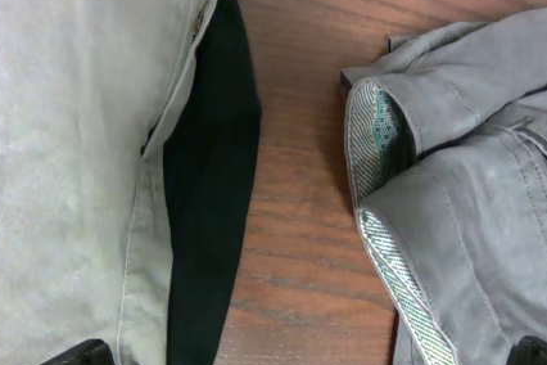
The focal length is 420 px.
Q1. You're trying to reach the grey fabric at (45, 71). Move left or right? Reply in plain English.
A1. For the grey fabric at (45, 71), it's left.

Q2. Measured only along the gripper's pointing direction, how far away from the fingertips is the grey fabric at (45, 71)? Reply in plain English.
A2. 0.140 metres ahead.

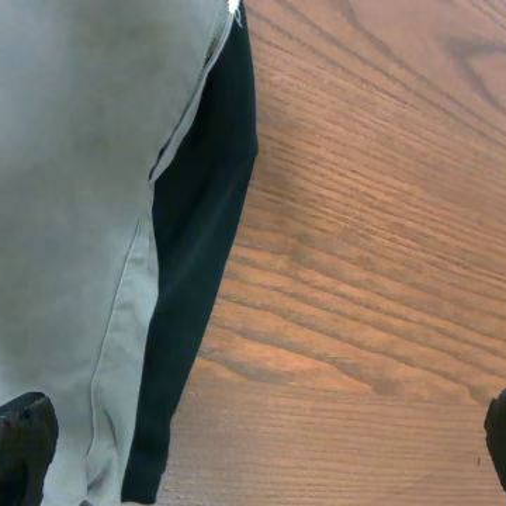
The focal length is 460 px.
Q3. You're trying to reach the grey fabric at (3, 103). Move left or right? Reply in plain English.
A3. For the grey fabric at (3, 103), it's left.

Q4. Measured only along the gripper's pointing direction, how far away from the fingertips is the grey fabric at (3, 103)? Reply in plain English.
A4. 0.120 metres ahead.

